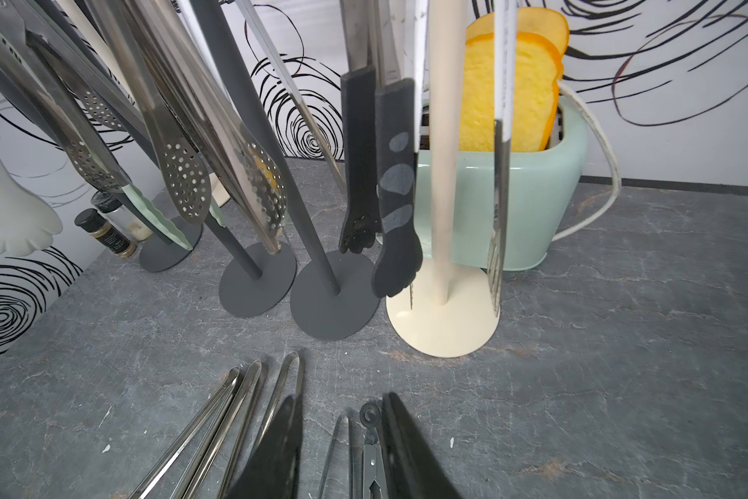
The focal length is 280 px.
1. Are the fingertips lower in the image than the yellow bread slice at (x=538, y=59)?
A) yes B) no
A)
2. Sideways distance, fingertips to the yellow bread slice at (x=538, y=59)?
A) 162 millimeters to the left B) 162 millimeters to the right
B)
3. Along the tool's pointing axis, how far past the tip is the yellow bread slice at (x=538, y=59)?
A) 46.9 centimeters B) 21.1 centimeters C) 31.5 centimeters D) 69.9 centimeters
B)
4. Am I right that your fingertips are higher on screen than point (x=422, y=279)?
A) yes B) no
B)
